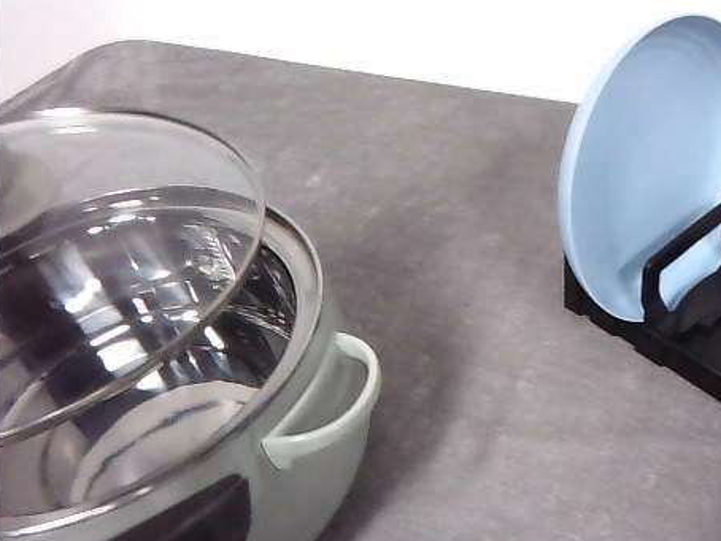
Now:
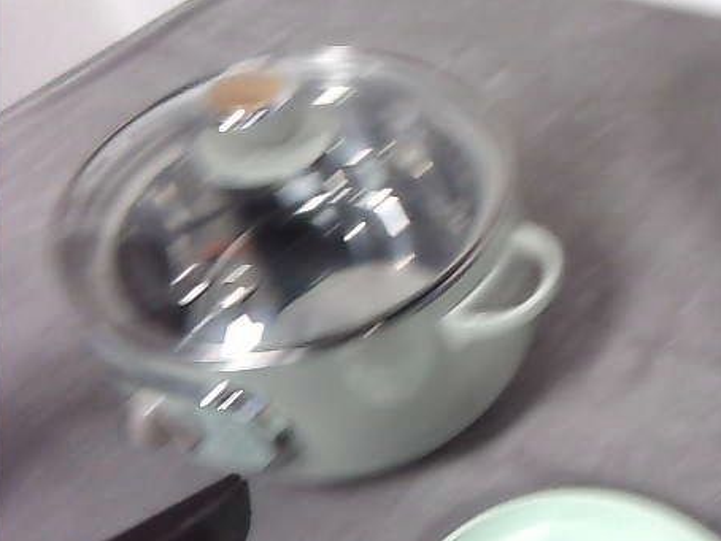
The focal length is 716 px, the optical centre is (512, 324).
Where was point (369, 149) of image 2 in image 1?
[173, 273]
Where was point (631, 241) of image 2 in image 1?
[461, 326]
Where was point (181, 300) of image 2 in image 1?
out of view
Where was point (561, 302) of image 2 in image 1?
[397, 396]
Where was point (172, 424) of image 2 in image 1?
out of view
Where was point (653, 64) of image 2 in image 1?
[467, 149]
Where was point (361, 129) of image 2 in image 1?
[161, 254]
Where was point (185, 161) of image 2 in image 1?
out of view
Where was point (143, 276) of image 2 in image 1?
out of view
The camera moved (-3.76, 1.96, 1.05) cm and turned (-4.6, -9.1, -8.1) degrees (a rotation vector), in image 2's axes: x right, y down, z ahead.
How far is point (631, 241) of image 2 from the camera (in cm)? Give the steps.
Match in image 1: (461, 326)
Lens distortion: small
Corrected for the turn = (461, 326) rotated by (4.6, 9.1, 8.1) degrees = (579, 269)
Parallax in x = 579 − 631 = -52 px
Pixels from centre = 579 − 512 = 67 px
Depth = (focal length × move right − pixels from centre × move ahead) / parallax = (716 × (-3.76) − 67 × 1.05) / (-52) = (-2692.16 − 70.35) / (-52) = -2762.51 / (-52) = 53.1 cm
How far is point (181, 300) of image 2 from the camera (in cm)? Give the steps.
Match in image 1: out of view, so can't triangulate
Depth by eye ≈ 45.0 cm
